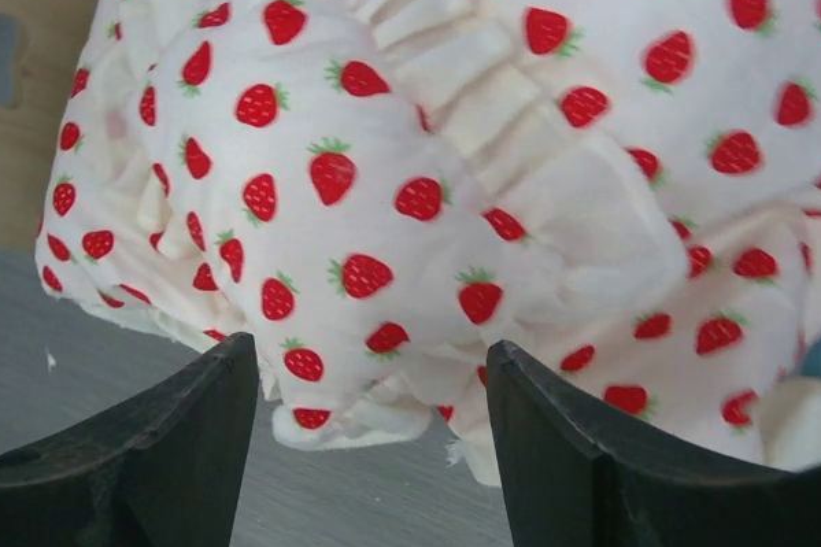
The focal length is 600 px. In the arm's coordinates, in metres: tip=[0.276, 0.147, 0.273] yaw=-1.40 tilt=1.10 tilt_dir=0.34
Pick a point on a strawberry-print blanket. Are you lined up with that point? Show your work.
Strawberry-print blanket: pixel (592, 148)
Going straight down, the gripper lands at: (440, 360)
Gap right in the picture ≈ 0.059 m
Gap up in the picture ≈ 0.071 m
Picture right, in the arm's axes = (cos(yaw), sin(yaw)) = (cos(-1.40), sin(-1.40)) = (0.170, -0.985)
Picture up, in the arm's axes = (-sin(yaw), cos(yaw)) = (0.985, 0.170)
Move = gap right × picture right + gap up × picture up = 0.059 × (0.170, -0.985) + 0.071 × (0.985, 0.170) = (0.080, -0.046) m
Target = tip + move = (0.276, 0.147) + (0.080, -0.046) = (0.356, 0.101) m
Length of the move = √(0.080² + (-0.046)²) = 0.092 m
Lined up (within 0.02 m)? 0.092 ≥ 0.02, so no
